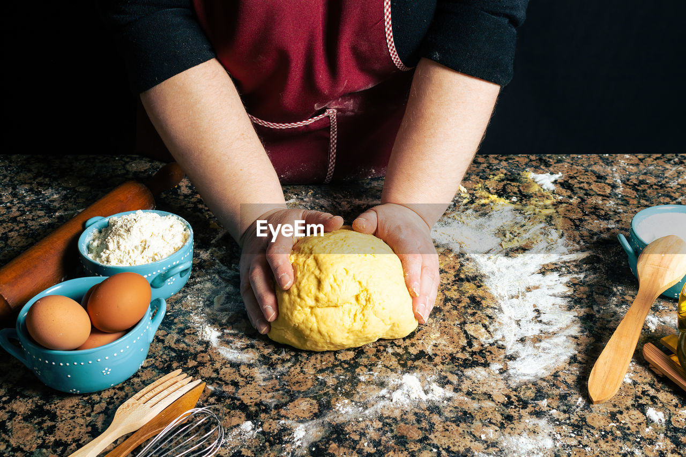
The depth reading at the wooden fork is 55.2 cm.
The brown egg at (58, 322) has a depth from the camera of 52.7 cm.
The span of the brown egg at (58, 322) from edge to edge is 4.5 cm.
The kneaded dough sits 62.2 cm from the camera.
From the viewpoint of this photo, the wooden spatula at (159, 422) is 54.7 cm away.
